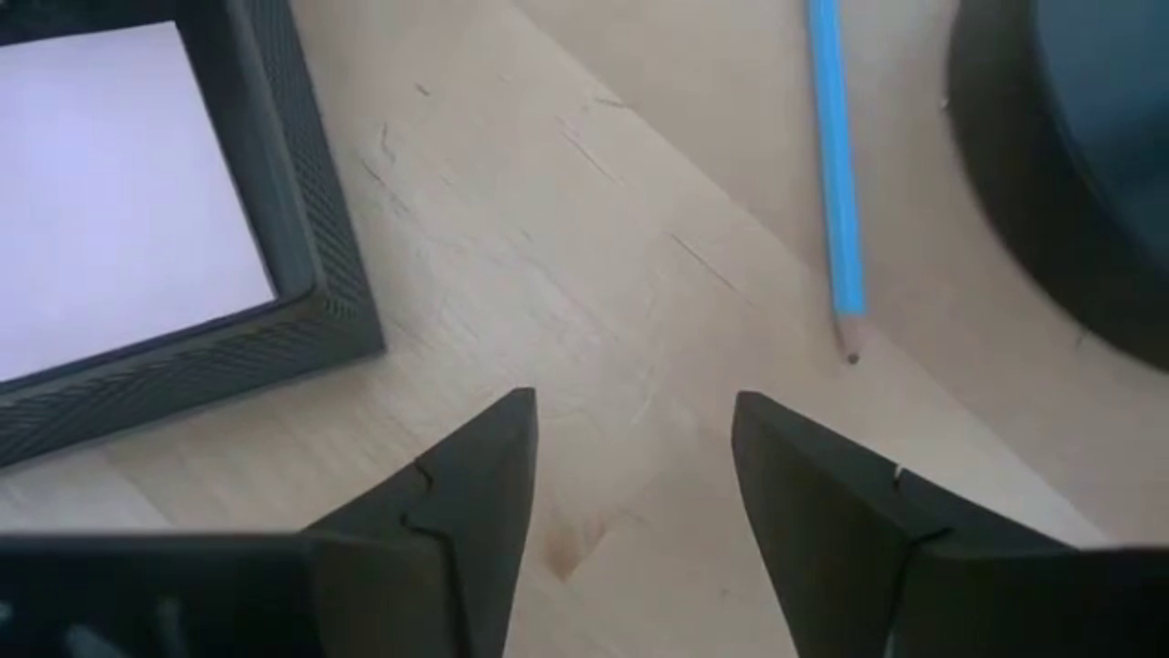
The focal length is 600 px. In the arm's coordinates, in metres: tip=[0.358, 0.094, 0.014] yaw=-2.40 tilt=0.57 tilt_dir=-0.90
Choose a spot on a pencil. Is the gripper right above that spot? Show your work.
Pencil: at (846, 262)
Spot straight below the gripper: (627, 437)
Error right in the picture ≈ 0.057 m
Error up in the picture ≈ 0.044 m
Picture right, in the arm's axes = (cos(yaw), sin(yaw)) = (cos(-2.40), sin(-2.40)) = (-0.737, -0.675)
Picture up, in the arm's axes = (-sin(yaw), cos(yaw)) = (0.675, -0.737)
Move = error right × picture right + error up × picture up = 0.057 × (-0.737, -0.675) + 0.044 × (0.675, -0.737) = (-0.012, -0.071) m
Goal = tip + move = (0.358, 0.094) + (-0.012, -0.071) = (0.346, 0.023) m
Length of the move = √((-0.012)² + (-0.071)²) = 0.072 m
Lined up (within 0.02 m)? 0.072 ≥ 0.02, so no
